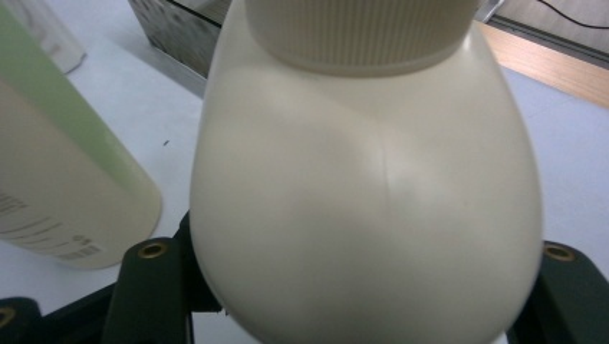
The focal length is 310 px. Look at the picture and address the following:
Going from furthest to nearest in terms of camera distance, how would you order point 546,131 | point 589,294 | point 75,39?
point 75,39
point 546,131
point 589,294

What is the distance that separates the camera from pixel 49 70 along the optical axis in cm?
13.1

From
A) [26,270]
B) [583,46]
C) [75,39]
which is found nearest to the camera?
[26,270]

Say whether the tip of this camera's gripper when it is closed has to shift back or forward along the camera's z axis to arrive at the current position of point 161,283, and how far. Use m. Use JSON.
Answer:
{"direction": "back", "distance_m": 0.048}

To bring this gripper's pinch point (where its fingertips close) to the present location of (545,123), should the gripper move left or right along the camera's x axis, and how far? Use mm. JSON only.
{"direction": "right", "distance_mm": 207}

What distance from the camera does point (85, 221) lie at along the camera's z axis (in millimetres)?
166

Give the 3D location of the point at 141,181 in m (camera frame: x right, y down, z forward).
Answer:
(-0.107, 0.006, 0.205)

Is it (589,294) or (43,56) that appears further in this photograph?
(43,56)

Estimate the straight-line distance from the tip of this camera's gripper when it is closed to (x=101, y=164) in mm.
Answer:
125

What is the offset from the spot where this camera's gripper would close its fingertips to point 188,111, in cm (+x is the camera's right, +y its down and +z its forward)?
(-11.4, -6.2, 17.2)

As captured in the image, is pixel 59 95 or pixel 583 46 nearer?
pixel 59 95

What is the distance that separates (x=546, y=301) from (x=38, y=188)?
0.180 metres

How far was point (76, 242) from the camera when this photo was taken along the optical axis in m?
0.173

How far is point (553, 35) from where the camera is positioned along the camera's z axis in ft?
4.417

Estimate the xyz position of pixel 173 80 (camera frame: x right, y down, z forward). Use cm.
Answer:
(-12.8, -8.9, 30.4)

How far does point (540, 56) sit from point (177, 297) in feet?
1.459

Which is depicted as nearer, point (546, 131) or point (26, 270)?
point (26, 270)

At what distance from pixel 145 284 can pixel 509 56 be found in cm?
42.3

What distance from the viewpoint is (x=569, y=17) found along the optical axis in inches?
55.35

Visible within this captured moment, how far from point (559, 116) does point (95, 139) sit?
362mm

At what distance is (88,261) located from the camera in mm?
195

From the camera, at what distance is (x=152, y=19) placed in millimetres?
284

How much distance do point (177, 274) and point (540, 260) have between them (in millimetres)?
80

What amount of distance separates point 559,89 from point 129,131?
40.3 cm

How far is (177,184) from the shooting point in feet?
0.806

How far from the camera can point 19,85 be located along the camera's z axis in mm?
114

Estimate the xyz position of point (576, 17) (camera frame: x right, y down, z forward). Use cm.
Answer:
(123.4, -69.7, 140.7)
